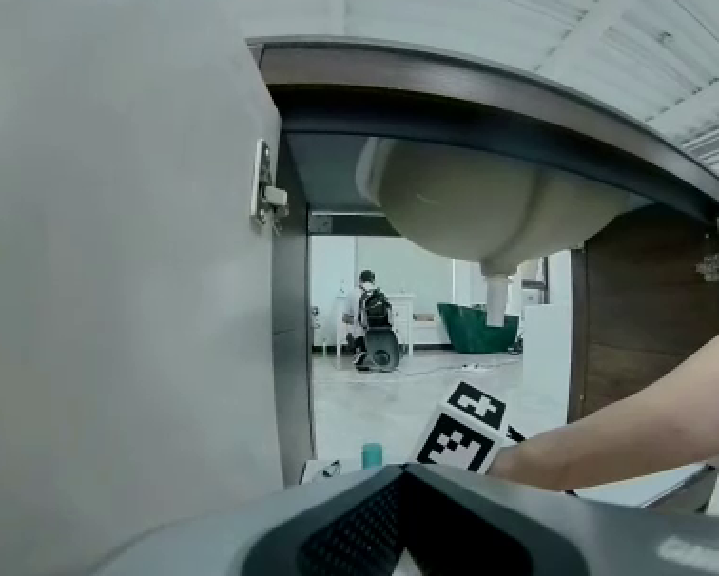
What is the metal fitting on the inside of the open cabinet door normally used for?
It is a hinge that lets the door swing open and shut.
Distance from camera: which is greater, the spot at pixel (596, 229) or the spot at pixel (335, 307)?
the spot at pixel (335, 307)
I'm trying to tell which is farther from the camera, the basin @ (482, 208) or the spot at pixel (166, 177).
the basin @ (482, 208)
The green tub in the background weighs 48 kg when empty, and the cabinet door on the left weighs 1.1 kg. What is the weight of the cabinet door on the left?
1.1 kg
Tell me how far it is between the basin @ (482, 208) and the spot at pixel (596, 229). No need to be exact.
23 cm
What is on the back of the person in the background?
A dark backpack
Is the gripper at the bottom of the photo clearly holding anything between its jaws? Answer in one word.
No
